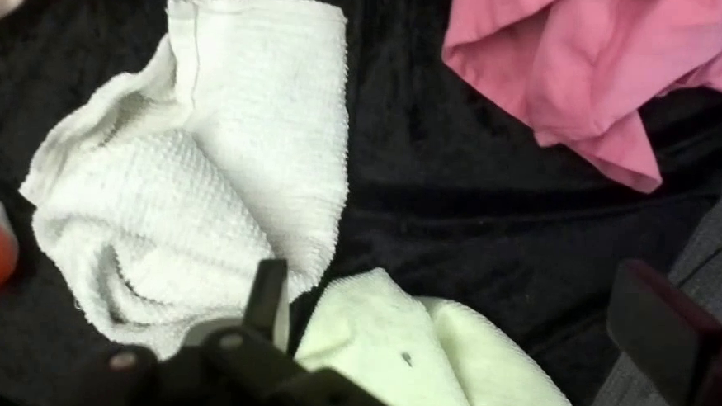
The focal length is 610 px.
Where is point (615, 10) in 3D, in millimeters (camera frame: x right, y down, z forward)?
(116, -88, 281)

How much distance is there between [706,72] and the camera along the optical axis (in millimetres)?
316

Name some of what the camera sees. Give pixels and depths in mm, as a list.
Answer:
- pink cloth (633, 21): 280 mm
- white cloth (204, 170): 311 mm
- pale green cloth (421, 370): 344 mm

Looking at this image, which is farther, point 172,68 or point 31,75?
point 31,75

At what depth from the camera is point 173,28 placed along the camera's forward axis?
34.6 cm

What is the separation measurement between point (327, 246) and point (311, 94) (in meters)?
0.087

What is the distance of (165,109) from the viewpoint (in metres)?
0.368

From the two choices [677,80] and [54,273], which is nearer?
[677,80]

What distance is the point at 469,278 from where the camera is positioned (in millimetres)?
376

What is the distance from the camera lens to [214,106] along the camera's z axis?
343 mm

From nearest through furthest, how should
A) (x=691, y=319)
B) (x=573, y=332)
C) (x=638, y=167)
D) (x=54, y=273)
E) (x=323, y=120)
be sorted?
(x=691, y=319) < (x=638, y=167) < (x=323, y=120) < (x=573, y=332) < (x=54, y=273)

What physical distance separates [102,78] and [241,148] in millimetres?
122

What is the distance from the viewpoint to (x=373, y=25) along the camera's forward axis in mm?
358

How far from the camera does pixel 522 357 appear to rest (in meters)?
0.366

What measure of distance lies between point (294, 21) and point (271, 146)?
2.78 inches

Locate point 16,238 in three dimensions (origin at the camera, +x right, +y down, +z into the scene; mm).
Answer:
(-240, 24, 412)

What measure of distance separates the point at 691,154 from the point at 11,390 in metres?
0.477

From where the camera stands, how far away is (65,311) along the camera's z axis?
418 millimetres
